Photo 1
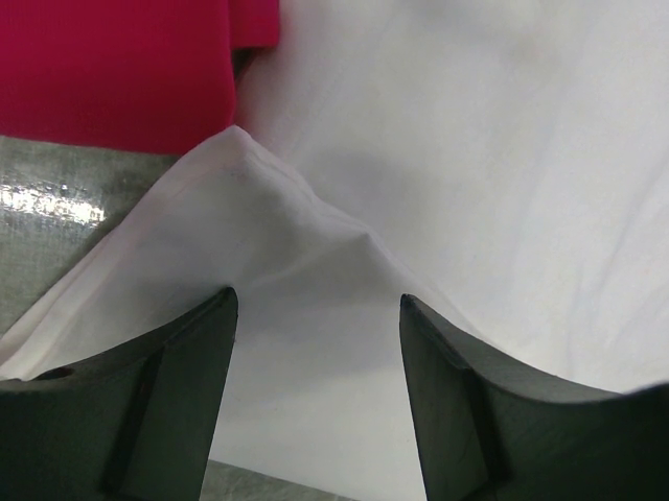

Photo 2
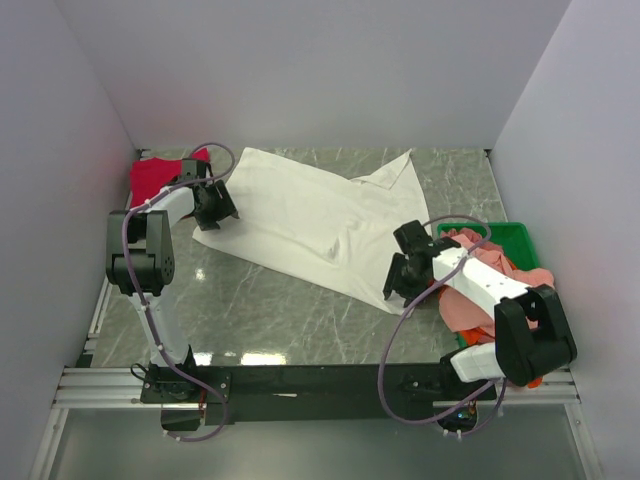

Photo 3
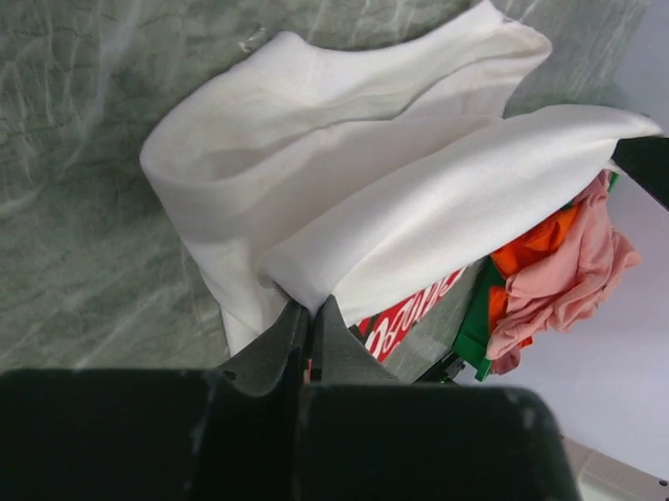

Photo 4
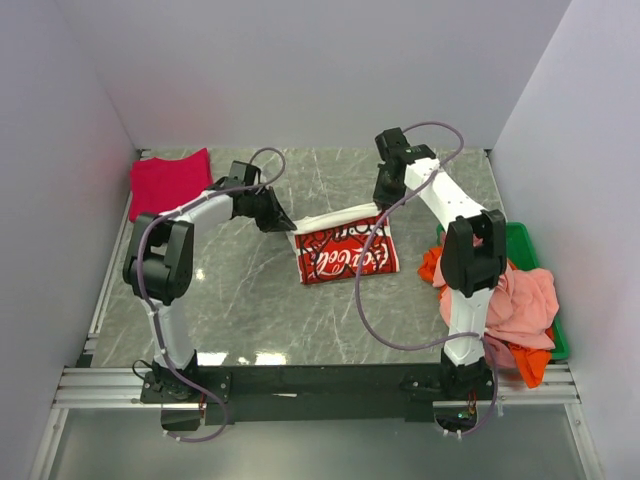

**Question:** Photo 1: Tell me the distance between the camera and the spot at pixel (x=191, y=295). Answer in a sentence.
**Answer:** The camera sees the spot at pixel (x=191, y=295) at a depth of 14.7 cm.

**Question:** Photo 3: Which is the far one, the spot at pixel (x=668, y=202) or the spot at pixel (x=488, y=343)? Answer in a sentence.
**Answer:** Between the spot at pixel (x=668, y=202) and the spot at pixel (x=488, y=343), the greater distance from the camera belongs to the spot at pixel (x=488, y=343).

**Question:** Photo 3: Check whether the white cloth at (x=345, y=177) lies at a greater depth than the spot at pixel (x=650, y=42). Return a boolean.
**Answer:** false

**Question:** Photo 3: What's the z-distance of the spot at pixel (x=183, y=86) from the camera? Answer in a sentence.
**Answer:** The photo places the spot at pixel (x=183, y=86) at a depth of 14.7 cm.

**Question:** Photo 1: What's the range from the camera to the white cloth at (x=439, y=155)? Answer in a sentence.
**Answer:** Along the camera's viewing axis, the white cloth at (x=439, y=155) is 15.7 cm out.

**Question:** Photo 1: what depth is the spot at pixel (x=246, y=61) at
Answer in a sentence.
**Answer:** The spot at pixel (x=246, y=61) is at a depth of 12.1 cm.

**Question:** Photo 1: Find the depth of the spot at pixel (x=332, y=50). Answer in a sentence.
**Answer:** Along the camera's viewing axis, the spot at pixel (x=332, y=50) is 12.8 cm out.

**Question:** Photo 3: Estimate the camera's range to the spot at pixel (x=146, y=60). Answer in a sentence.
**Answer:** The scene depth at the spot at pixel (x=146, y=60) is 13.4 cm.

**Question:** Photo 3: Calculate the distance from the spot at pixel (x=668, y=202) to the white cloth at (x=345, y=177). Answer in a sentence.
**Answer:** In the real scene, the spot at pixel (x=668, y=202) and the white cloth at (x=345, y=177) are separated by 19.3 cm, point to point.

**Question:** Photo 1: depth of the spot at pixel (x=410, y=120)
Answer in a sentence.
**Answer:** Along the camera's viewing axis, the spot at pixel (x=410, y=120) is 14.7 cm out.

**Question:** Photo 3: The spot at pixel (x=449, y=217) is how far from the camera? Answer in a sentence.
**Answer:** The range from the camera to the spot at pixel (x=449, y=217) is 18.9 cm.

